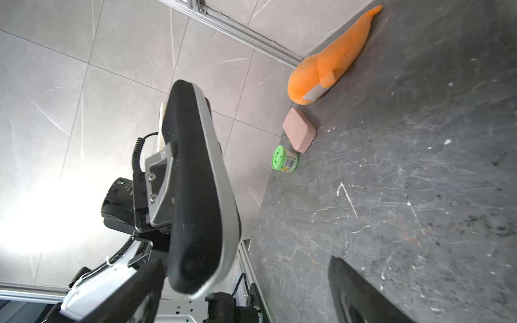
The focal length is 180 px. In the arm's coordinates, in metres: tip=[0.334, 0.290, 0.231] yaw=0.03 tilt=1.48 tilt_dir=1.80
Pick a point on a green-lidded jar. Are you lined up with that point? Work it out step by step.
Green-lidded jar: at (284, 162)
Going straight down, the gripper lands at: (250, 265)
Error right in the picture ≈ -0.156 m (measured in the arm's xy plane; from this camera angle, the point appears right of the landing spot)
Error up in the picture ≈ 0.342 m
Picture right, in the arm's axes = (cos(yaw), sin(yaw)) = (cos(0.03), sin(0.03)) = (1.000, 0.030)
Picture up, in the arm's axes = (-sin(yaw), cos(yaw)) = (-0.030, 1.000)
Move = error right × picture right + error up × picture up = -0.156 × (1.000, 0.030) + 0.342 × (-0.030, 1.000) = (-0.166, 0.337) m
Goal = tip + move = (0.334, 0.290) + (-0.166, 0.337) = (0.168, 0.627) m
Length of the move = √((-0.166)² + 0.337²) = 0.376 m
Lined up (within 0.02 m)? 0.376 ≥ 0.02, so no
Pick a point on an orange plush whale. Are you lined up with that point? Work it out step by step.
Orange plush whale: at (320, 70)
Going straight down, the gripper lands at: (250, 265)
Error right in the picture ≈ 0.059 m
Error up in the picture ≈ 0.387 m
Picture right, in the arm's axes = (cos(yaw), sin(yaw)) = (cos(0.03), sin(0.03)) = (1.000, 0.030)
Picture up, in the arm's axes = (-sin(yaw), cos(yaw)) = (-0.030, 1.000)
Move = error right × picture right + error up × picture up = 0.059 × (1.000, 0.030) + 0.387 × (-0.030, 1.000) = (0.047, 0.389) m
Goal = tip + move = (0.334, 0.290) + (0.047, 0.389) = (0.381, 0.679) m
Length of the move = √(0.047² + 0.389²) = 0.392 m
Lined up (within 0.02 m)? 0.392 ≥ 0.02, so no
